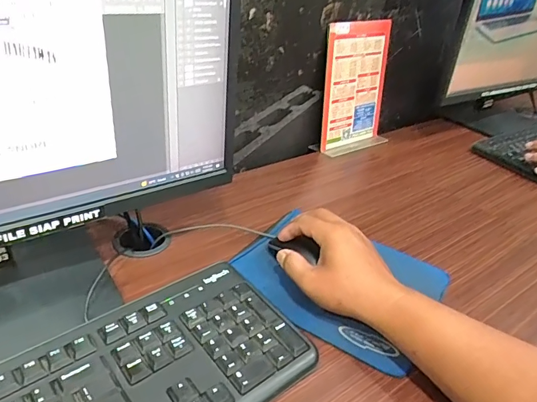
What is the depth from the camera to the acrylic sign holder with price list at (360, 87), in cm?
75.1
